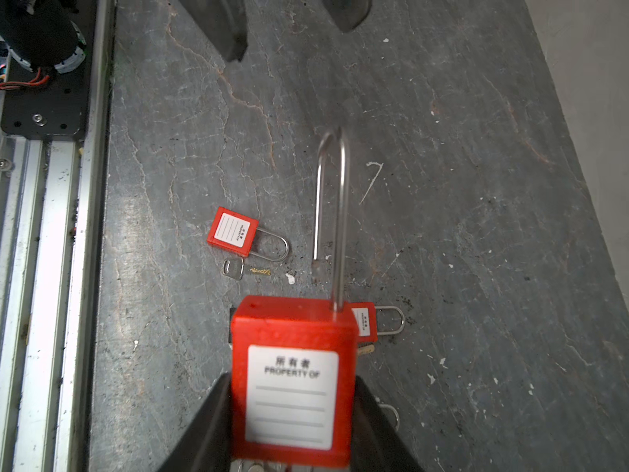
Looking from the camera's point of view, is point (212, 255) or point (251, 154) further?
point (251, 154)

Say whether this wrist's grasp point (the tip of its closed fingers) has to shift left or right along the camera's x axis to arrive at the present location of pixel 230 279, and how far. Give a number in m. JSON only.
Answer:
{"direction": "left", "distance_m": 0.082}

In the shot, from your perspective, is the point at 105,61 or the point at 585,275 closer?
the point at 105,61

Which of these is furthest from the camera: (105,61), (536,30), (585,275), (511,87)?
(536,30)

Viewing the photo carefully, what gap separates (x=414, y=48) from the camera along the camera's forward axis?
44.0 centimetres

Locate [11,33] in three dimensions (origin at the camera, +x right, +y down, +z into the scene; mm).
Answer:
(-282, -177, 220)

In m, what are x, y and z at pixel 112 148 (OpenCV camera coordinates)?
(-0.223, -0.090, 0.271)

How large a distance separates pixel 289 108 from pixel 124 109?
0.637 feet

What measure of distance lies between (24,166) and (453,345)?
0.51 metres

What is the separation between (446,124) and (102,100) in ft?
1.51

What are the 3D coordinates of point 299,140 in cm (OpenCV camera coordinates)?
(-2.2, -11.6, 34.2)

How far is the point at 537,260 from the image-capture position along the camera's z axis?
1.361ft

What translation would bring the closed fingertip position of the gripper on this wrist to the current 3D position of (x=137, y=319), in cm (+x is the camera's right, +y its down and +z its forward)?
(-16.4, 2.6, 15.1)

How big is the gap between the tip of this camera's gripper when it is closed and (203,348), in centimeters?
20.1

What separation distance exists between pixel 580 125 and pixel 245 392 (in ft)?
2.19

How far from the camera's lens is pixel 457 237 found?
1.252 ft

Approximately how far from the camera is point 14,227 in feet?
0.74

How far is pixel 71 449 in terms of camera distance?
0.691ft

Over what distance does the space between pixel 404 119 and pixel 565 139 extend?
1.002ft

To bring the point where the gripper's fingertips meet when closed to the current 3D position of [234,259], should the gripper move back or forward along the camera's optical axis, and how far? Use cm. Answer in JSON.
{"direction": "forward", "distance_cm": 18.9}

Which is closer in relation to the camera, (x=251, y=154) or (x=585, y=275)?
(x=251, y=154)

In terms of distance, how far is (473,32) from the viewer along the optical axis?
0.49 metres

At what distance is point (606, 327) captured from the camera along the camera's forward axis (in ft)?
1.39

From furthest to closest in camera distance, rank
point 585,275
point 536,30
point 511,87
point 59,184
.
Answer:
point 536,30 > point 511,87 > point 585,275 > point 59,184

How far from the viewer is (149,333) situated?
246 millimetres

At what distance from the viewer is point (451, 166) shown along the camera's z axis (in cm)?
40.7

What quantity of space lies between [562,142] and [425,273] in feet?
1.18
